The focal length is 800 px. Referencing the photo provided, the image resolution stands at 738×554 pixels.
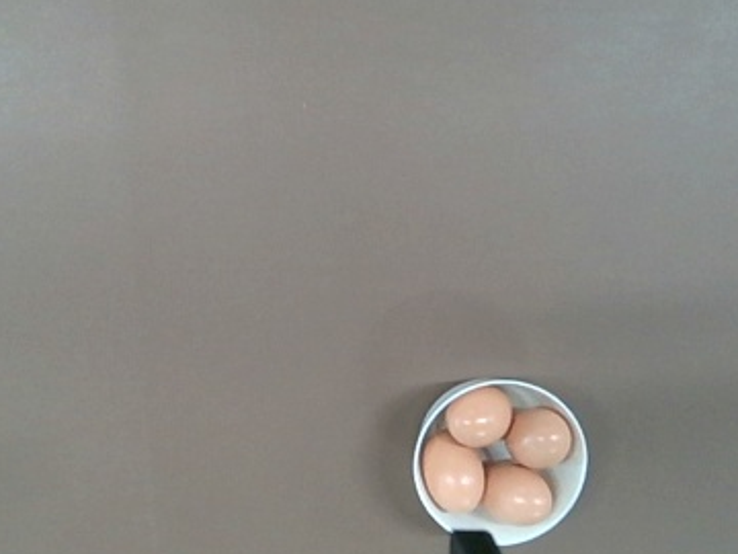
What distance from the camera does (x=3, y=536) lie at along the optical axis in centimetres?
57.5

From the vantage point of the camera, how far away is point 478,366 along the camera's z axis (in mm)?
591

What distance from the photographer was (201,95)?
0.543m

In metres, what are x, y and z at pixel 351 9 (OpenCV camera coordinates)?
(-0.013, -0.185, 0.545)

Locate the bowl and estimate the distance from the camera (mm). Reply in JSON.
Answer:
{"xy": [564, 479], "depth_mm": 570}

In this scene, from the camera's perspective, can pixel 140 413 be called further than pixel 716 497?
No

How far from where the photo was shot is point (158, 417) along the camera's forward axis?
1.883 feet

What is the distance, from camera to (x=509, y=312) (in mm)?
588

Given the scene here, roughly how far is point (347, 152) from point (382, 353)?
14.7cm

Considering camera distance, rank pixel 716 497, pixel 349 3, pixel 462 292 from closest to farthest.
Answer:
pixel 349 3 → pixel 462 292 → pixel 716 497

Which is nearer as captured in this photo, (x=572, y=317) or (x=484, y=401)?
(x=484, y=401)

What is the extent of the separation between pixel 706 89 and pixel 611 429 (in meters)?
0.251

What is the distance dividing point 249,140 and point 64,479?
11.28 inches

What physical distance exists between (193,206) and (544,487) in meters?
0.311

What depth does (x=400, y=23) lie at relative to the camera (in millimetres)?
550

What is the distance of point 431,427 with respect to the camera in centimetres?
58.6

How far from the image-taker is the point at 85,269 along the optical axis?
21.76 inches

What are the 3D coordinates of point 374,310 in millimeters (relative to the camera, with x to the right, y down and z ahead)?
(2, 24, 578)
